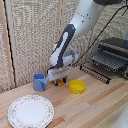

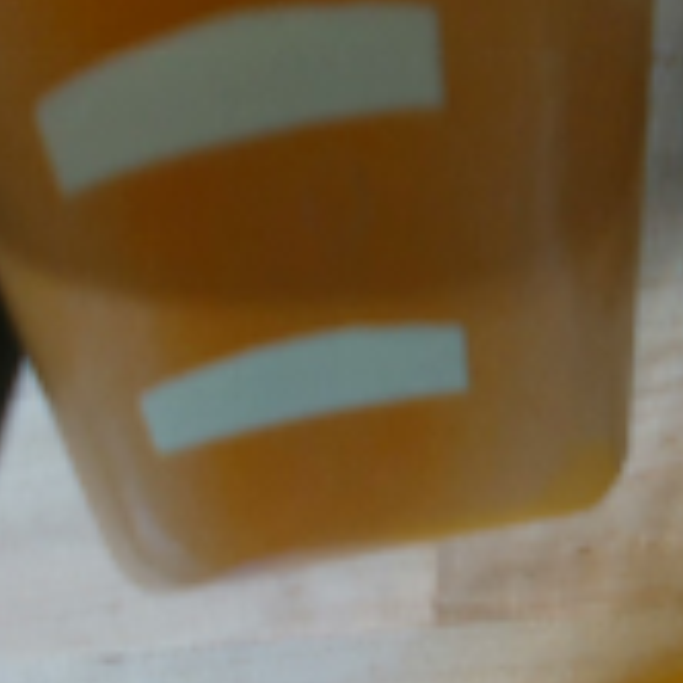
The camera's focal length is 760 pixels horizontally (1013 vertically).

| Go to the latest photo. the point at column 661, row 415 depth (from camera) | 0.081 m |
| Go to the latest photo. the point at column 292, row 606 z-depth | 0.096 m |
